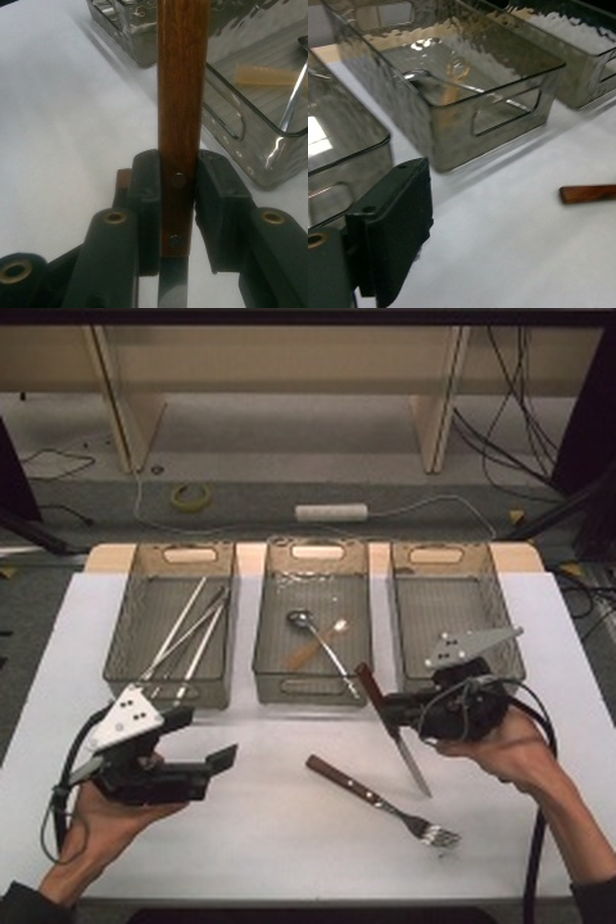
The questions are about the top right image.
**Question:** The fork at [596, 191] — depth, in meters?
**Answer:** I'd estimate 0.237 meters.

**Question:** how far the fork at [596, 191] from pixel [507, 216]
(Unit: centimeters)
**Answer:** ~8.5 centimeters

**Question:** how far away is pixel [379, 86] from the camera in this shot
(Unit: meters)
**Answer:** The depth is 0.303 meters.

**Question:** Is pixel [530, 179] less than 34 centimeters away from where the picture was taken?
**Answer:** Yes

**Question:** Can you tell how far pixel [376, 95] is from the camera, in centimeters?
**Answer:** Roughly 32.6 centimeters from the viewpoint.

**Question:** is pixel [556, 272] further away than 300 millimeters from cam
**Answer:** No

